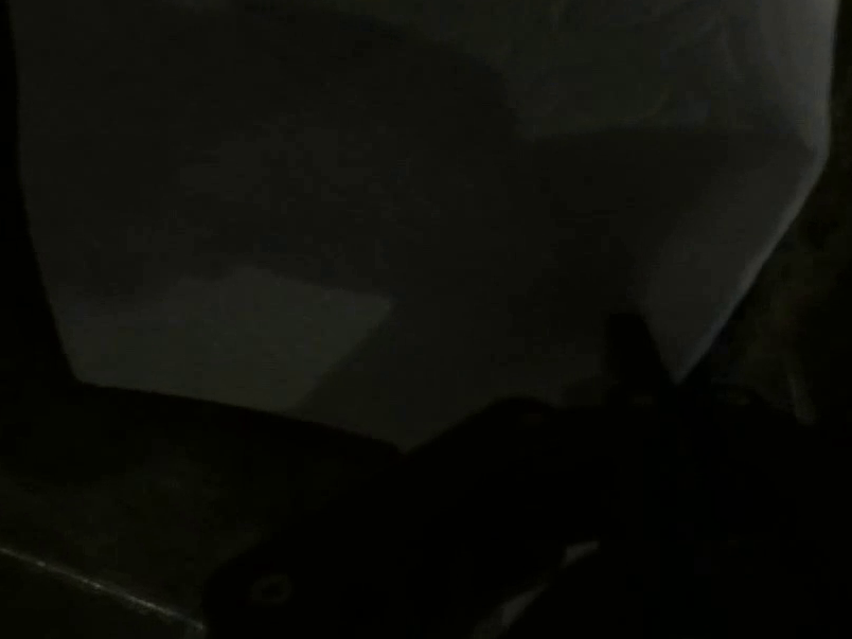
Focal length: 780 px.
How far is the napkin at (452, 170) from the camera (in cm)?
15.5
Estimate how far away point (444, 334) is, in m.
0.18
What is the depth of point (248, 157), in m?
0.15
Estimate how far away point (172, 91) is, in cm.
14.5
